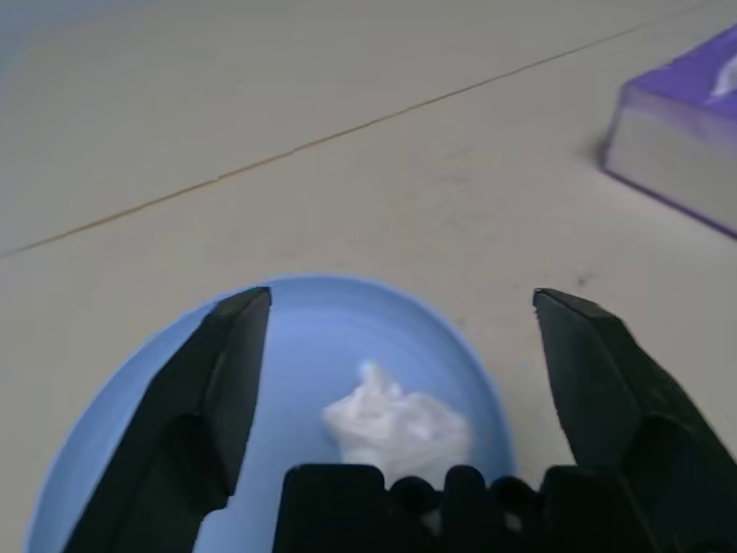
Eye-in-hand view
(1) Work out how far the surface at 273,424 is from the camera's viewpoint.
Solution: 23.1 cm, roughly.
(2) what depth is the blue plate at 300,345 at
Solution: Looks like 25.1 cm.
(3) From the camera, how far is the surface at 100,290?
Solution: 33.4 cm or so.
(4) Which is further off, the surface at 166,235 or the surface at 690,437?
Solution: The surface at 166,235, by depth.
